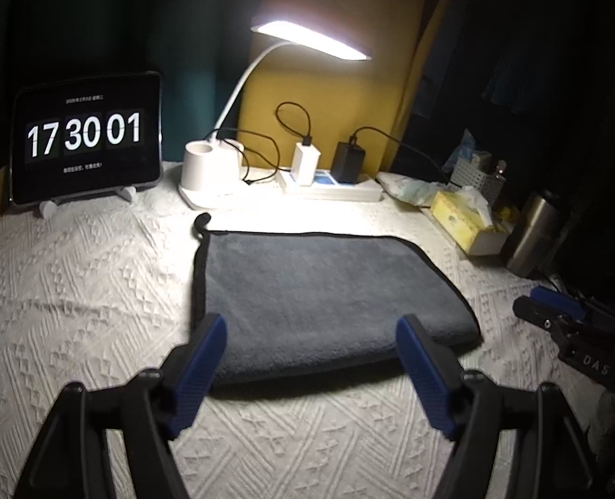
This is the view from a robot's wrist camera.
Input: Do you see a lit desk lamp anywhere? (Y/N)
Output: Y
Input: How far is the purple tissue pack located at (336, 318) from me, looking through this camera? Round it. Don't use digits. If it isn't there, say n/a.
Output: n/a
Input: I want to know how far the tablet clock located at (86, 135) is from the camera. Round it. Don't use digits. If it isn't there, say n/a.
Output: twelve inches
Input: I'm trying to figure out how much farther back the power strip located at (334, 187) is than point (213, 154). Any idea? Round it. Don't use digits. If it isn't there, say n/a.
Output: four inches
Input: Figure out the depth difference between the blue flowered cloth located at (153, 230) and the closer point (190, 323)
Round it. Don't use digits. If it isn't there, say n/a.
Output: n/a
Input: Distance of point (246, 194) from the lens? Round it. Don't use digits.
Output: seventeen inches
